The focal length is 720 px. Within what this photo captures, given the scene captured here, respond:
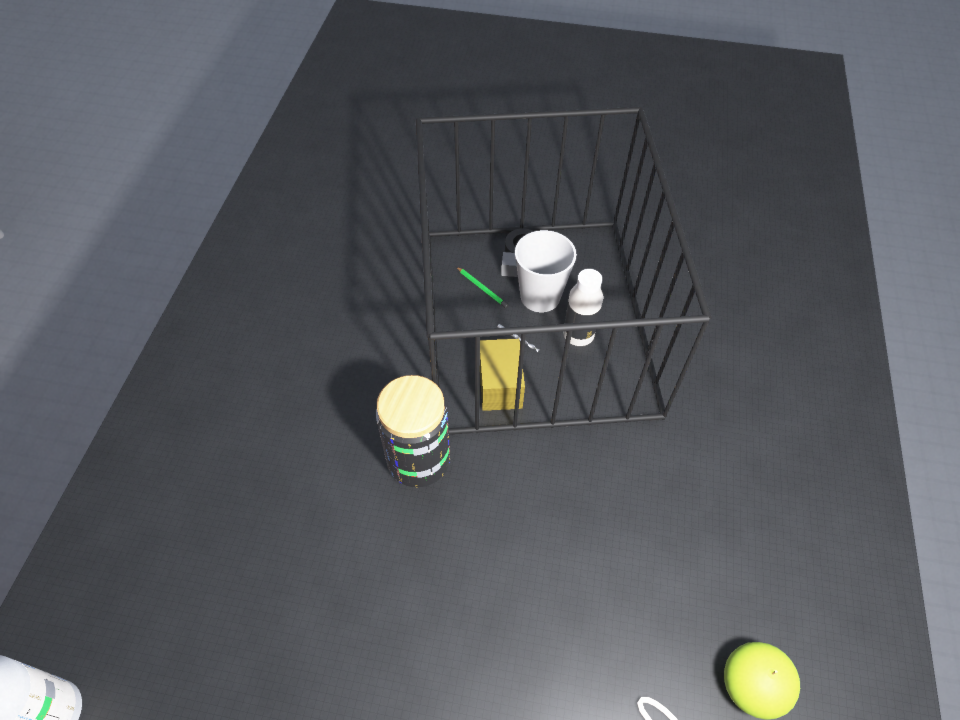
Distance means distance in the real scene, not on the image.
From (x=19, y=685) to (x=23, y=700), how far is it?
0.053 ft

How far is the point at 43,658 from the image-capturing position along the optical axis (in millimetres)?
764

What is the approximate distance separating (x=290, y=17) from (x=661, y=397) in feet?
7.533

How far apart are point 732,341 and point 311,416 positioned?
0.583 meters

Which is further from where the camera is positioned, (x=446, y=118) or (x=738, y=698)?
(x=446, y=118)

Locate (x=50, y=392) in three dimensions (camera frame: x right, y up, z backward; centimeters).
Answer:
(-102.8, -7.8, -171.5)

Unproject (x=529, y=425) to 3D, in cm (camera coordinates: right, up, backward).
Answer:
(6.3, -8.3, -91.3)

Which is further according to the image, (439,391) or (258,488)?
(258,488)

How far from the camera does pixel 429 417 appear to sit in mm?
767

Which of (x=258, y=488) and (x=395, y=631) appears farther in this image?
(x=258, y=488)

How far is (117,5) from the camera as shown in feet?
8.639

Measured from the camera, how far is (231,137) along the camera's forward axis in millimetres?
2230

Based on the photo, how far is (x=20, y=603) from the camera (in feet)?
2.609

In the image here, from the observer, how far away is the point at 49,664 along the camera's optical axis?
0.760m

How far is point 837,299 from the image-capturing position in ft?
3.414

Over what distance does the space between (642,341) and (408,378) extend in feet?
1.193

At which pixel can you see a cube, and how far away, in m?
(509, 265), 1.042 m

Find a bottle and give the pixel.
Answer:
(584, 305)

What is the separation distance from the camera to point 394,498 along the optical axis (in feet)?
2.843
